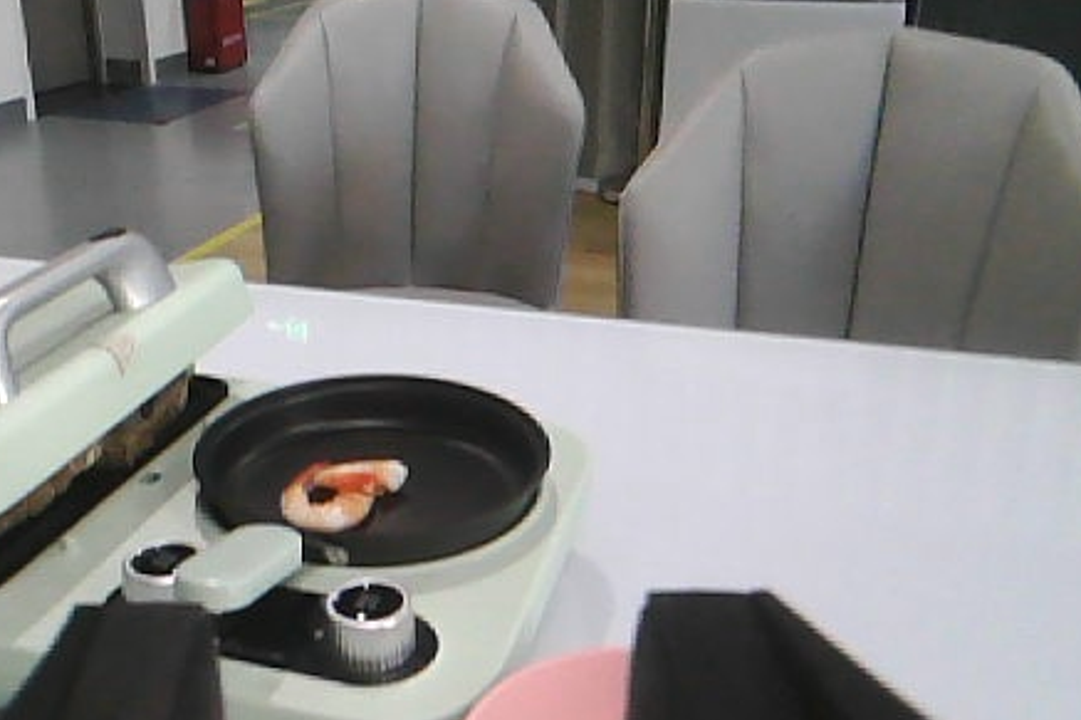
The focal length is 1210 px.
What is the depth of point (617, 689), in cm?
44.5
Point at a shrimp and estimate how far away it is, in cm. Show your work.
Location: (350, 488)
Edge pixels: (280, 501), (386, 494)
Apparent span = √((386 - 280)² + (501 - 494)²) = 106 px
Real span ≈ 4.8 cm
Depth = focal length · real span / apparent span = 1210 · 4.8 / 106 = 54.8 cm
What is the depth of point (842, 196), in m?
1.30
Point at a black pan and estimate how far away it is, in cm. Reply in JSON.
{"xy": [478, 451], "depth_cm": 60.1}
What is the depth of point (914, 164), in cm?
126.5
